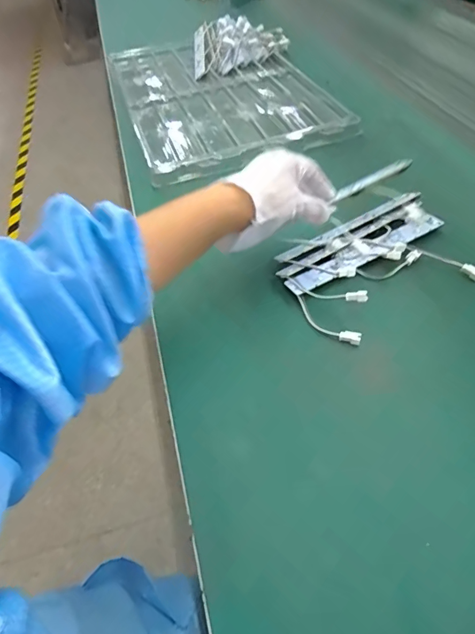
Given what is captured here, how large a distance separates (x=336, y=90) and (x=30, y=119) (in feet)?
7.34

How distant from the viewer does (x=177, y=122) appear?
2.301ft

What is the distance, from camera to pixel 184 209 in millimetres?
351

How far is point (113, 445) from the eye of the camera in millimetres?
1112

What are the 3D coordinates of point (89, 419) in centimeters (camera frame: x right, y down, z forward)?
(-39.2, 27.1, 113.1)

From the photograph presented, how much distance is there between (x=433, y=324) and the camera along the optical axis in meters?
0.41

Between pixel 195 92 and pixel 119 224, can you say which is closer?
pixel 119 224

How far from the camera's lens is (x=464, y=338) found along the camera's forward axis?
398 millimetres

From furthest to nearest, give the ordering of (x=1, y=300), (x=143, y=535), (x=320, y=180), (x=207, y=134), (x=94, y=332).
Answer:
1. (x=143, y=535)
2. (x=207, y=134)
3. (x=320, y=180)
4. (x=94, y=332)
5. (x=1, y=300)

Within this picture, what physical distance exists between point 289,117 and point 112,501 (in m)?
0.94

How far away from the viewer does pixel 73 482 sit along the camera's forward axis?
3.513ft

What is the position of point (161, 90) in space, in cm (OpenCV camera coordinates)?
(-13.6, -40.8, 77.1)

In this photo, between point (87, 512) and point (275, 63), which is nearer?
point (275, 63)

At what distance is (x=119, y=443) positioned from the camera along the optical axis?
1.11m

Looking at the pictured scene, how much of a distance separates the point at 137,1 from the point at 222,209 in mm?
1347

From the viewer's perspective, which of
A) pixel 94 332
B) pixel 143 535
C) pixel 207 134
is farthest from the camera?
pixel 143 535

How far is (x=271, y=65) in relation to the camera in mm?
810

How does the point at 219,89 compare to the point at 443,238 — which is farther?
the point at 219,89

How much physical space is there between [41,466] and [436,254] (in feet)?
1.38

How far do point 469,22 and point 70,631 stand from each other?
125.5 centimetres

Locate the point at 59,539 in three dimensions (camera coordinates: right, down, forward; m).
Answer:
(-0.417, 0.519, 0.999)

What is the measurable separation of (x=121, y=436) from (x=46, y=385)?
0.92 meters

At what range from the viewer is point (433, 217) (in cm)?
47.6
